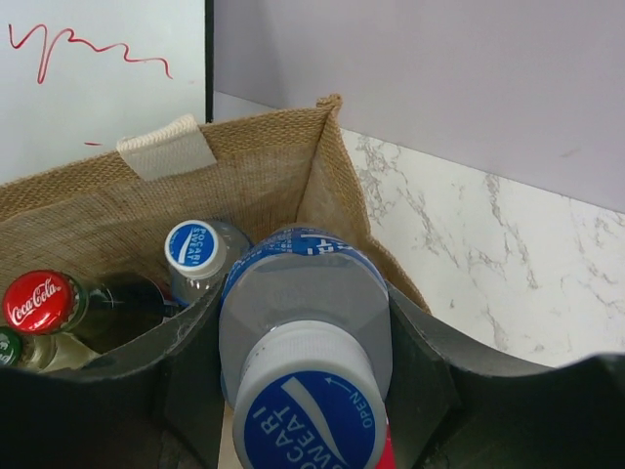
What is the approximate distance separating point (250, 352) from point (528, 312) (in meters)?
0.442

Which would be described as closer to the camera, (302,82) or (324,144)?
(324,144)

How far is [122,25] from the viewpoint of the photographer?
0.914 ft

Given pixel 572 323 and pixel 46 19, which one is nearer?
pixel 46 19

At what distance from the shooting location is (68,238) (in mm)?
239

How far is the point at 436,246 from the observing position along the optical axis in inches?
17.73

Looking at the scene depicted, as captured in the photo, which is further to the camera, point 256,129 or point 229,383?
point 256,129

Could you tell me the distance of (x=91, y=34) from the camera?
283 millimetres

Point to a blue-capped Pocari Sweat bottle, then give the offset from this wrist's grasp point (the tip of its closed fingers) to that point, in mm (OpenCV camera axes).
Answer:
(305,415), offset (1, 18, -66)

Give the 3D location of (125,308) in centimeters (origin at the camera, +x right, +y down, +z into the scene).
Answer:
(-10.8, 4.2, 22.0)

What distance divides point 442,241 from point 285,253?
376 mm

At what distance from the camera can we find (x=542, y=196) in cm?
48.6

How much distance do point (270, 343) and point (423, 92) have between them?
0.360 m

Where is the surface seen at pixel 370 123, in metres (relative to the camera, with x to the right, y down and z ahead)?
(0.071, -0.133, 0.454)

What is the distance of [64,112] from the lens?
12.68 inches

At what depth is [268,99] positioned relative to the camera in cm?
45.6

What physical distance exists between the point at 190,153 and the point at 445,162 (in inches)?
14.91

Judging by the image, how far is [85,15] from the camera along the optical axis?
0.276 metres
